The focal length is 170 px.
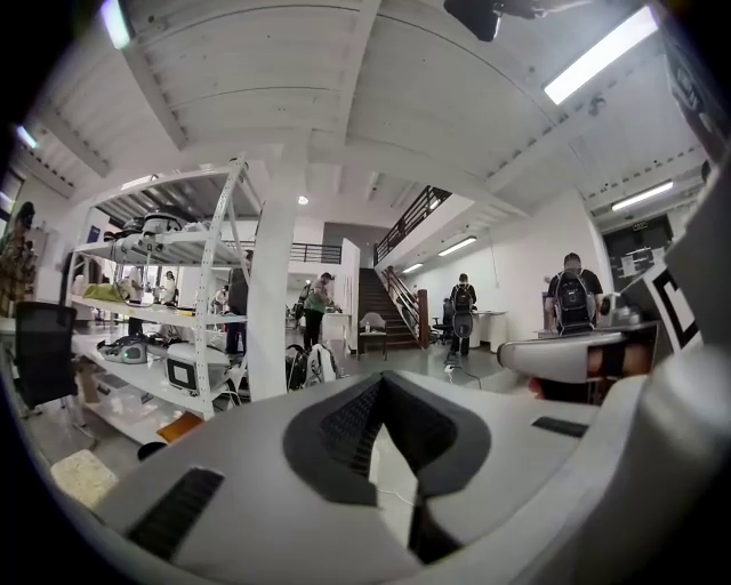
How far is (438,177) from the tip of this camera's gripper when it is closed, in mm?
2086

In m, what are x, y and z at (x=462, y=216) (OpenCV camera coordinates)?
(1.426, -1.158, 2.496)

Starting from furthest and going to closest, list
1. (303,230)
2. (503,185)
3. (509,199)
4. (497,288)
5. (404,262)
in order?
(303,230) > (404,262) > (497,288) > (509,199) > (503,185)

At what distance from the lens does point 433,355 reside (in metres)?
2.659

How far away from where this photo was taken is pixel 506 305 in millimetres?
2655

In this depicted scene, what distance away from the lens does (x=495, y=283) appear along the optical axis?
2.922m

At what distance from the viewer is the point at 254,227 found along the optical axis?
467.0 centimetres

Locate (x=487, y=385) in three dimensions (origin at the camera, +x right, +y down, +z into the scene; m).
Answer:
(1.131, 0.976, 1.405)

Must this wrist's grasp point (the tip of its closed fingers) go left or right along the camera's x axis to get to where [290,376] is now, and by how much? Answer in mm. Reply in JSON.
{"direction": "left", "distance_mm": 655}

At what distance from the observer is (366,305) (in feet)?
14.458

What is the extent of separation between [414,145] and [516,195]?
6.055 ft

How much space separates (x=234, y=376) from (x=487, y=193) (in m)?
3.063

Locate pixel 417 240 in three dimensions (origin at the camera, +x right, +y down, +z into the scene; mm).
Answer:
(975, -1060, 3703)

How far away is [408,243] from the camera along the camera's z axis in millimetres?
4073

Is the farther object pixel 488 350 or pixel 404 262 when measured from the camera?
pixel 404 262

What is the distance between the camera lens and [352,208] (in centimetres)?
657.4

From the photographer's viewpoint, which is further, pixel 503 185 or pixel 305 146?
pixel 503 185

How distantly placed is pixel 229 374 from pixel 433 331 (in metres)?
4.123

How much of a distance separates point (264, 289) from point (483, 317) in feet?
11.883

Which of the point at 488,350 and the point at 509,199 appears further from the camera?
the point at 488,350

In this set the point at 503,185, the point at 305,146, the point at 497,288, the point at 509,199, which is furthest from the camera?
the point at 497,288

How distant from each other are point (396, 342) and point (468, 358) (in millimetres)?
1400

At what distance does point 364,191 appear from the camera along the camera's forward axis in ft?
19.759

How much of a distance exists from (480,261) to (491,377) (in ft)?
8.212

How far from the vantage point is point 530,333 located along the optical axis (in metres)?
2.152

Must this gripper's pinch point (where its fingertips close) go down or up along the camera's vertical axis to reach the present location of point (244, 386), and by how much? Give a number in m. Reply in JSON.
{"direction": "down", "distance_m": 0.711}

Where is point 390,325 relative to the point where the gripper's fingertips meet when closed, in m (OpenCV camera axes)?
(0.364, 0.785, 3.723)
